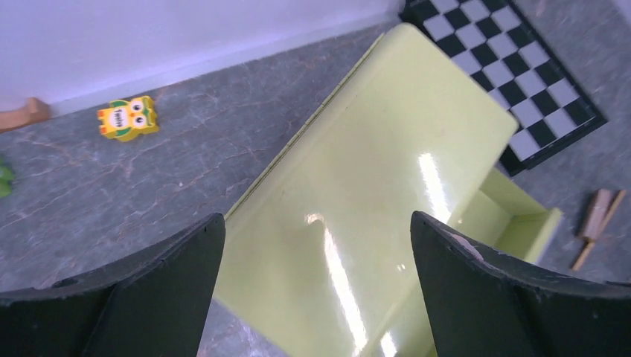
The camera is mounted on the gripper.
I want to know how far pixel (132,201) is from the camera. About 16.7 inches
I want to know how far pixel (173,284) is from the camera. About 3.7 inches
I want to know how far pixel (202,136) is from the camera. About 17.8 inches
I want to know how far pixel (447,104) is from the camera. About 11.0 inches
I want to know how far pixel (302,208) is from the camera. About 9.5 inches
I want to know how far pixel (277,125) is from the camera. About 18.3 inches
